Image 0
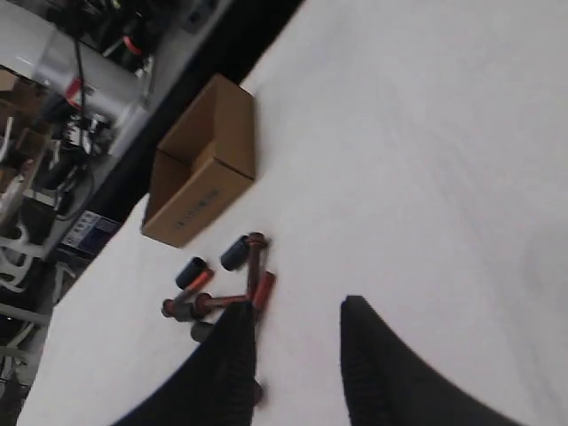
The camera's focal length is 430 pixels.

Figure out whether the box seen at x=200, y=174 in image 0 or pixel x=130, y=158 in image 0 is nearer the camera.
box seen at x=200, y=174 in image 0
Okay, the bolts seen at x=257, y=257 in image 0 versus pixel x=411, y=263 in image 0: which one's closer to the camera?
pixel x=411, y=263 in image 0
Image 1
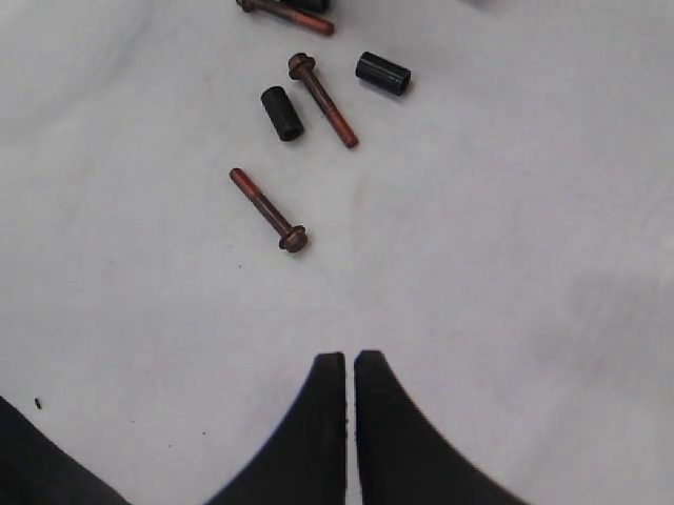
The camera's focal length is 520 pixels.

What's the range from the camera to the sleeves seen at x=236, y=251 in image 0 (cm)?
39.5
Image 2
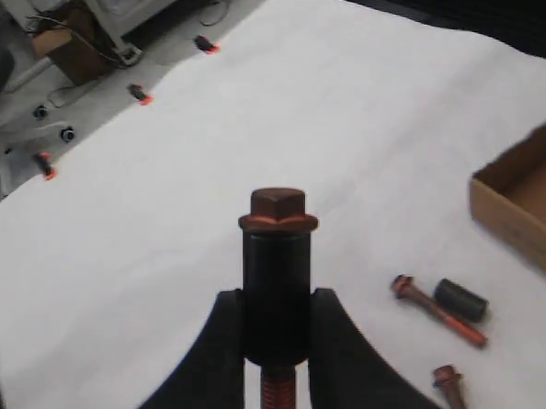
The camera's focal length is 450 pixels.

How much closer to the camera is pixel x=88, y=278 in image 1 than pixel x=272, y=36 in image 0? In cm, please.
26.4
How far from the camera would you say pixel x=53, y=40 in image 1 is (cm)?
40.8
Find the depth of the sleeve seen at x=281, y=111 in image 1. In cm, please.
34.6
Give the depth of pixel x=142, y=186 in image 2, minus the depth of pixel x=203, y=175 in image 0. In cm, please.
11.0
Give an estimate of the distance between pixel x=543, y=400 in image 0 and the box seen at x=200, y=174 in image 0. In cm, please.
33.6
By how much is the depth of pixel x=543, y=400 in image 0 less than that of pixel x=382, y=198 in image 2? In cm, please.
23.4
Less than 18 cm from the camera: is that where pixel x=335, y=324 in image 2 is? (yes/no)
Yes
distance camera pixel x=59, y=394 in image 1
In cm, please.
34.8
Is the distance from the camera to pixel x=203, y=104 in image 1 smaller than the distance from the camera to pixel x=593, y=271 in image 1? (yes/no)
No
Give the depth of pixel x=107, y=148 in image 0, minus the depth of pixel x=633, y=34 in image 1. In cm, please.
46.4
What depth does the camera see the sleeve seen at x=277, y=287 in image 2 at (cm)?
10.9
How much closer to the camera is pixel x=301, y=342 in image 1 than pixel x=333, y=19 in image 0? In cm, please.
15.9
